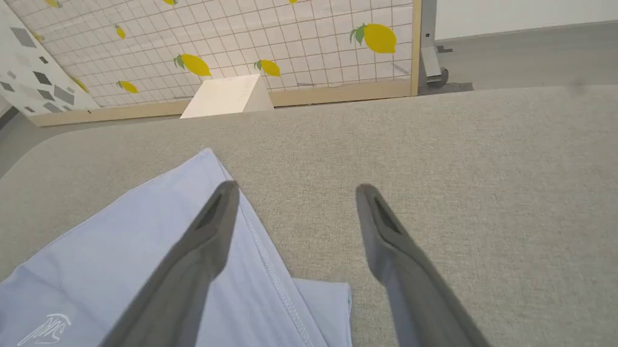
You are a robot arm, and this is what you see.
**How much distance separates the camera from the spot at pixel <427, 272> in m? Just the number.**
0.075

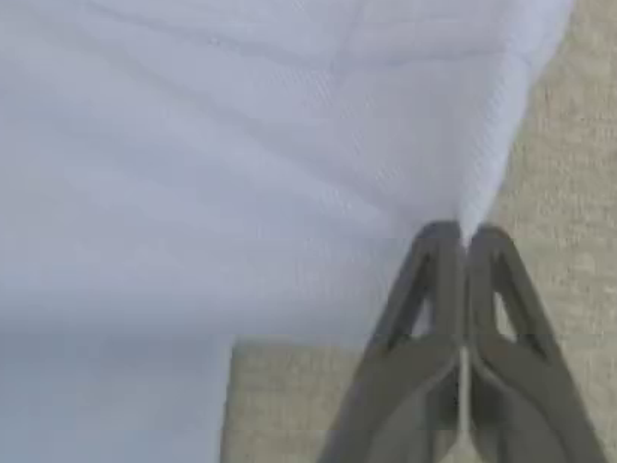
**How much distance separates the camera from the spot at pixel <198, 161> in m? Just the number.**
0.179

